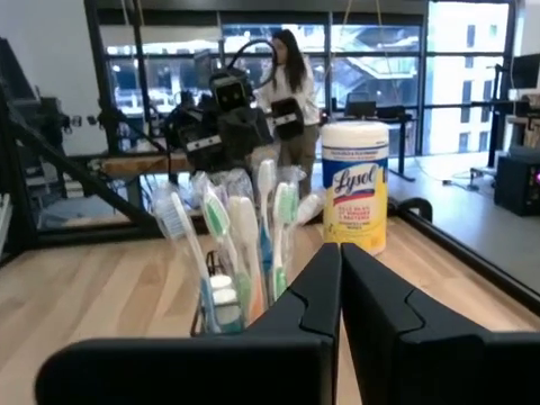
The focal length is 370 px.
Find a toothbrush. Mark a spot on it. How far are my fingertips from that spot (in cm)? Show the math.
Where the fingertips would meet: pixel (346, 262), depth ≈ 10.9 cm
Toothbrush: pixel (216, 217), depth ≈ 25.1 cm
Ahead = object depth - fingertip depth = 25.1 - 10.9 = 14.2 cm
Right of the fingertips ≈ -7.5 cm
Down from the fingertips ≈ -0.6 cm
Total distance = sqrt(ahead^2 + right^2 + down^2) = sqrt(14.2^2 + (-7.5)^2 + (-0.6)^2) = 16.1 cm
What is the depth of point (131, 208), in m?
0.678
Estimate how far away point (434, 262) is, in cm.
57.1
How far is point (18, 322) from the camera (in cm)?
44.3
